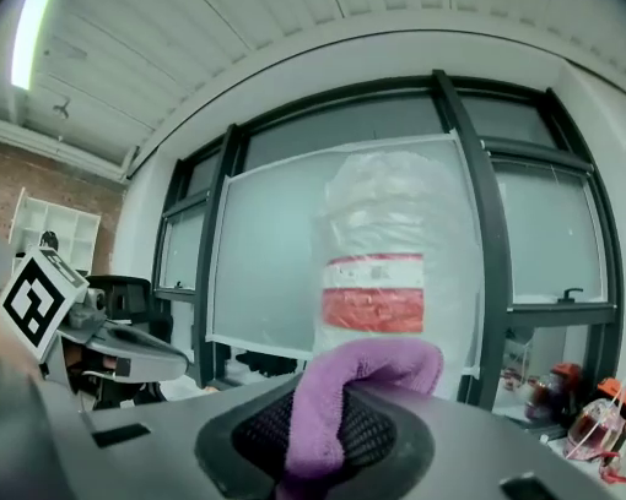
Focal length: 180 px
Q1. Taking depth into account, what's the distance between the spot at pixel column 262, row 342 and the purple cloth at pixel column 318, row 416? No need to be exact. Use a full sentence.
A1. The estimated distance from the purple cloth at pixel column 318, row 416 to the spot at pixel column 262, row 342 is 108 cm.

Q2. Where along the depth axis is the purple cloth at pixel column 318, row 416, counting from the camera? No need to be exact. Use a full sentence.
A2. From the lens, the purple cloth at pixel column 318, row 416 is about 6 cm away.

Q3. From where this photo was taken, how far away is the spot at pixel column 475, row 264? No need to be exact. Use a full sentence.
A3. In camera coordinates, the spot at pixel column 475, row 264 has a depth of 22 cm.

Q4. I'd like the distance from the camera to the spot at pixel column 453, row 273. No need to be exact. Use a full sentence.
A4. The spot at pixel column 453, row 273 is at a depth of 20 cm.

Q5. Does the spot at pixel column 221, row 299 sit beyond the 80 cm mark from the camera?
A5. Yes.

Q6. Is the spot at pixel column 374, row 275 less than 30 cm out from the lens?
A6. Yes.

